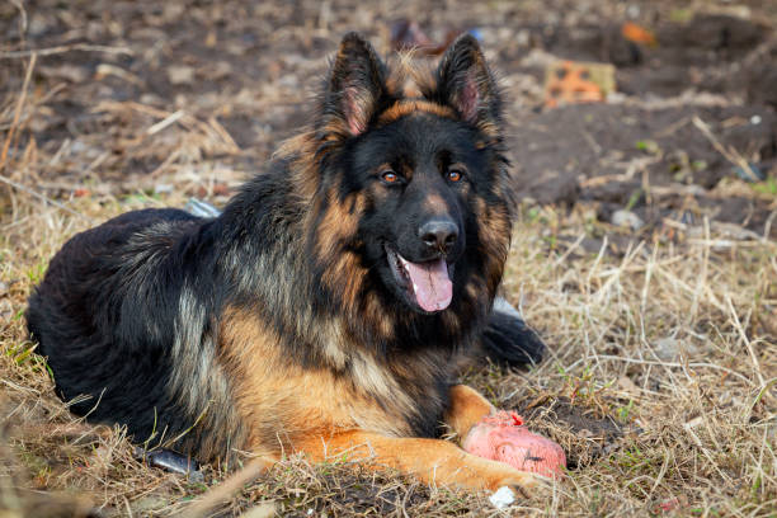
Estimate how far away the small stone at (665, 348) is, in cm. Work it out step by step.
Edges: (653, 349), (679, 349)
Real span: about 18.3 cm
Span in pixels = 679 - 653 = 26 px
Focal length: about 720 px
Depth = focal length * real span / span in pixels = 720 * 18.3 / 26 = 506.8 cm
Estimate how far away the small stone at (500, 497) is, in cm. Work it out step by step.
Edges: (492, 506), (513, 491)
Real span: about 11.2 cm
Span in pixels = sqrt((513 - 492)^2 + (506 - 491)^2) = 26 px
Depth = focal length * real span / span in pixels = 720 * 11.2 / 26 = 310.2 cm
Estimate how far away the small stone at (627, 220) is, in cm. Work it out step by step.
Edges: (610, 216), (643, 223)
Real span: about 31.8 cm
Span in pixels = sqrt((643 - 610)^2 + (223 - 216)^2) = 34 px
Depth = focal length * real span / span in pixels = 720 * 31.8 / 34 = 673.4 cm
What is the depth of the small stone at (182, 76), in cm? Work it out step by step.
Edges: (167, 74), (194, 74)
Real span: about 37.8 cm
Span in pixels = 194 - 167 = 27 px
Depth = focal length * real span / span in pixels = 720 * 37.8 / 27 = 1008.0 cm
